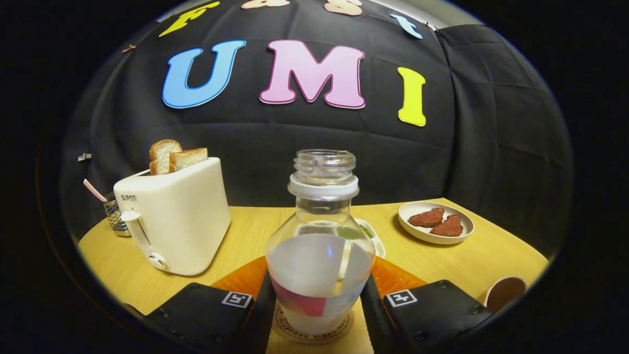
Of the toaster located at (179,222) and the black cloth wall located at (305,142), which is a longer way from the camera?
black cloth wall

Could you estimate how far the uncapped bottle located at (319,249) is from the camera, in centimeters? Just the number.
7.9

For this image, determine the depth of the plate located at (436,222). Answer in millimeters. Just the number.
323

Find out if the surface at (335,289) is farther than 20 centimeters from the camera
no

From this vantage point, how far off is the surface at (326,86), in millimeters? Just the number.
507

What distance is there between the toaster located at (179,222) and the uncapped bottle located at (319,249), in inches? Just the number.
6.8

